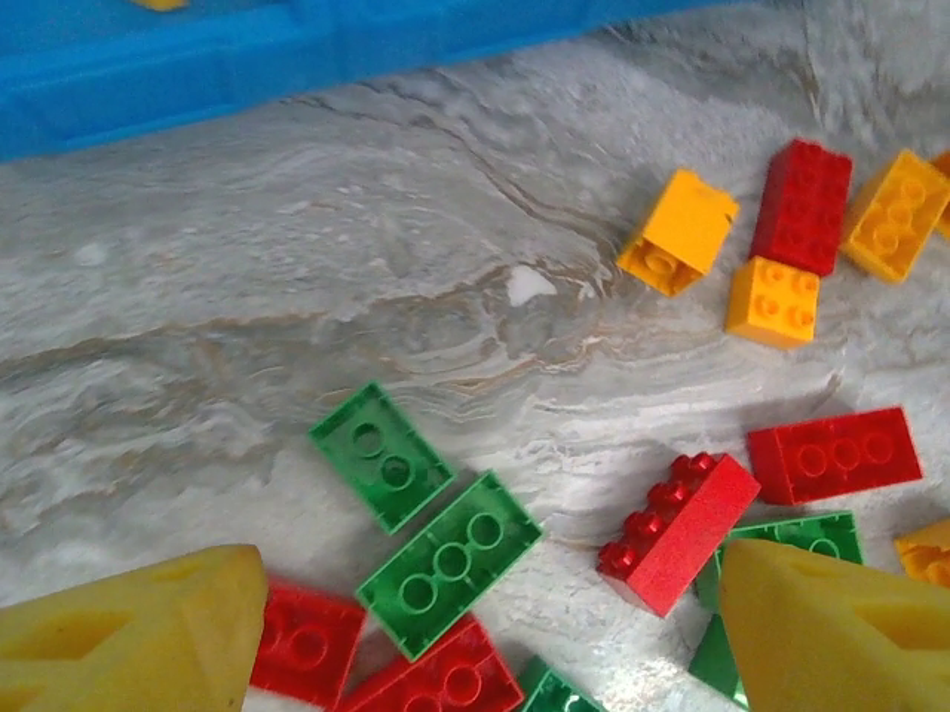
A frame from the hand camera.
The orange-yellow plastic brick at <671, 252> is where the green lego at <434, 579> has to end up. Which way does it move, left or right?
right
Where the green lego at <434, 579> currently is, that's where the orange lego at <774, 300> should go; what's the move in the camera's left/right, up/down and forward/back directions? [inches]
left 5.6 in, down 4.1 in, back 1.6 in
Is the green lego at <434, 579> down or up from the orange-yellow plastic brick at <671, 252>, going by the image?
down
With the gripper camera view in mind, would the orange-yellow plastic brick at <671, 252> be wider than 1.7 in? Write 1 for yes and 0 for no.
0
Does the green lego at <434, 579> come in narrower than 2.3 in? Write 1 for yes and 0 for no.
1
